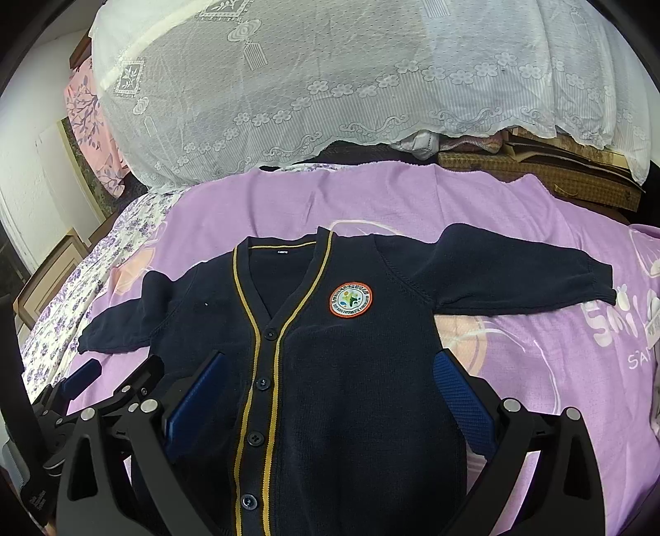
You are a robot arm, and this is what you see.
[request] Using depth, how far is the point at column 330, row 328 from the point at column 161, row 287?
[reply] Roughly 27.3 cm
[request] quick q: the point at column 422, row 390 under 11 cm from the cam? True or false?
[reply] False
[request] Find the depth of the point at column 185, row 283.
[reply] Roughly 35.3 cm
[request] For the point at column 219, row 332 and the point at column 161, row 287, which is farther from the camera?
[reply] The point at column 161, row 287
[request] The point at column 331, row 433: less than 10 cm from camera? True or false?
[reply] False
